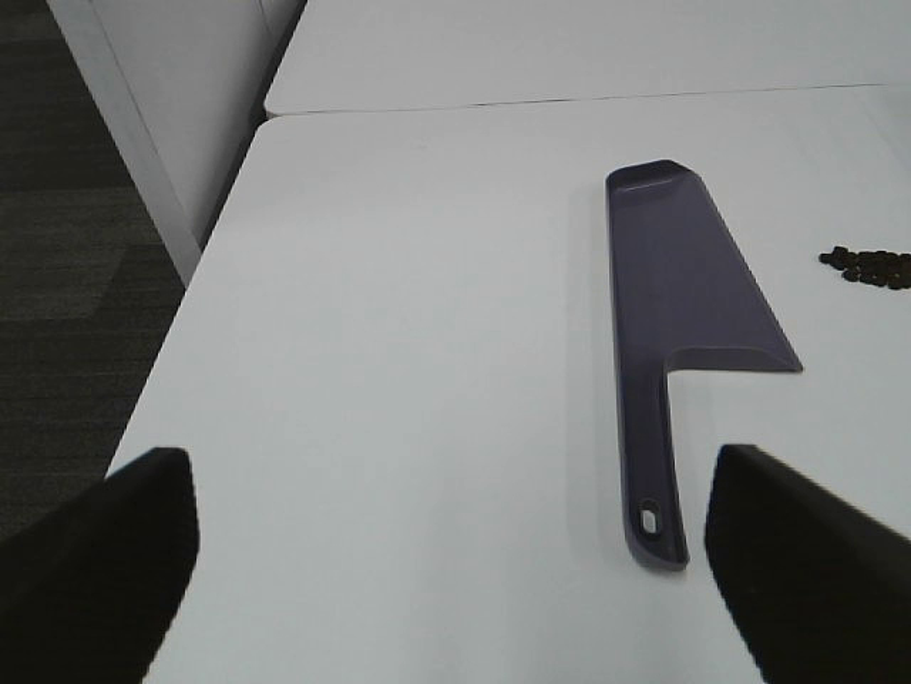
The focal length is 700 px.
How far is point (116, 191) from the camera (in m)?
1.871
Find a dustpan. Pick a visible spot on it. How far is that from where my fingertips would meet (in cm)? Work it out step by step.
Where the fingertips would meet: at (452, 495), depth: about 12.1 cm
Dustpan: at (683, 285), depth: about 51.2 cm
Forward = object depth - fingertip depth = 51.2 - 12.1 = 39.1 cm
Right of the fingertips: about 16.8 cm
Down from the fingertips: about -5.0 cm
Distance = sqrt(forward^2 + right^2 + down^2) = sqrt(39.1^2 + 16.8^2 + (-5.0)^2) = 42.8 cm
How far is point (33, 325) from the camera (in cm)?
155.3
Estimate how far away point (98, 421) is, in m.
1.362
